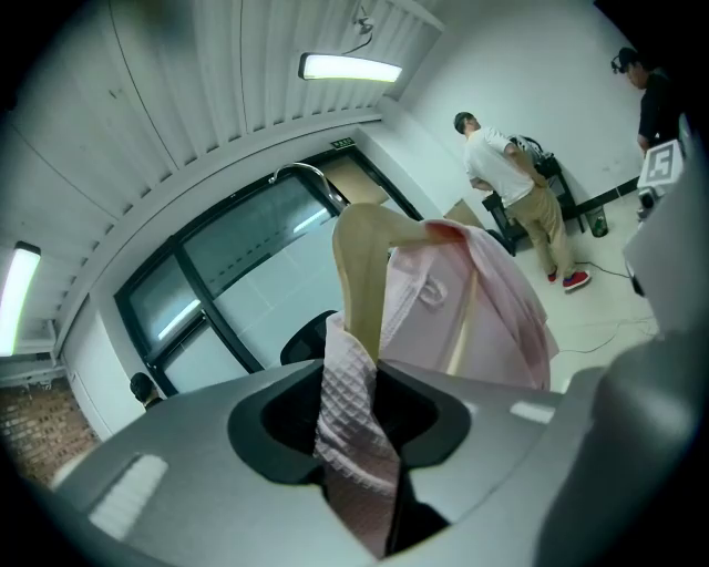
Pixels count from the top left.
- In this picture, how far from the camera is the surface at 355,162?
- ~198.4 centimeters
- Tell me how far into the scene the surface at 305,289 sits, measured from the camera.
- ~153.9 centimeters
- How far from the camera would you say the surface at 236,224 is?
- ~147.1 centimeters
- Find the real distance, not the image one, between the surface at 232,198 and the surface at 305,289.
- ~124.4 centimeters
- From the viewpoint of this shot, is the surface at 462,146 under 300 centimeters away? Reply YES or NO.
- YES
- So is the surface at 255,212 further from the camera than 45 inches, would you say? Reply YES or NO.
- YES
